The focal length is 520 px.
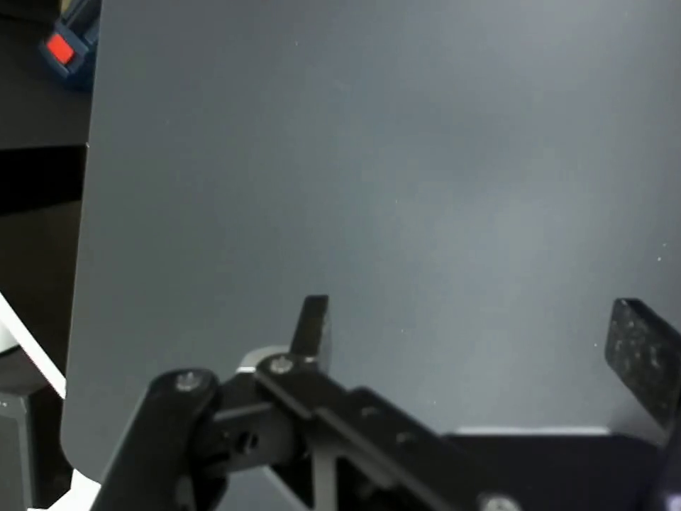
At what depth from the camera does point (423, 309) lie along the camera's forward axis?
0.510 meters

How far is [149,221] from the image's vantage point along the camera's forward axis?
582 mm

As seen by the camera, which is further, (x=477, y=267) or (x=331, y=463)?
(x=477, y=267)

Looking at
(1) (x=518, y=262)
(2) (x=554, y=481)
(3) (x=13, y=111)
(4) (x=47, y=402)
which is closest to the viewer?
(2) (x=554, y=481)

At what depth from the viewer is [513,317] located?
1.596 feet

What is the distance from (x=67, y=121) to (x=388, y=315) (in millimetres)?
849

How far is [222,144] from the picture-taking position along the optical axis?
0.534 m

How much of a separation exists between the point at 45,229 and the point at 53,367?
467 mm

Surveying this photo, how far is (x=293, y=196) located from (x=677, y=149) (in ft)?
1.129

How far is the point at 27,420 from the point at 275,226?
89.4 centimetres

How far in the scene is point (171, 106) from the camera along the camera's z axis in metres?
0.542

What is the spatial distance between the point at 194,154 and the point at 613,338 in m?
0.475

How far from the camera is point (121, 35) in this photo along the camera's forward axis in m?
0.543

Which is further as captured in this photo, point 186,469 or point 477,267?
point 477,267

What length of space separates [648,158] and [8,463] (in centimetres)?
130.9

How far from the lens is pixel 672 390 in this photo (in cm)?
12.2

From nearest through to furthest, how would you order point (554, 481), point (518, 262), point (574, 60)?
1. point (554, 481)
2. point (574, 60)
3. point (518, 262)

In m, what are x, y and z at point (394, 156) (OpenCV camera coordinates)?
(0.051, -0.093, 0.484)

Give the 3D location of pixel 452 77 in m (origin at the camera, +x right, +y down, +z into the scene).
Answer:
(0.099, -0.157, 0.454)

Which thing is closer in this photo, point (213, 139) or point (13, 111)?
point (213, 139)

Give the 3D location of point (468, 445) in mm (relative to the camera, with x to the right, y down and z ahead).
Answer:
(23, 33, 90)

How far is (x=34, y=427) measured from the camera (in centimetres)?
112.9

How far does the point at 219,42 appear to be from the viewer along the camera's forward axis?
0.512 m
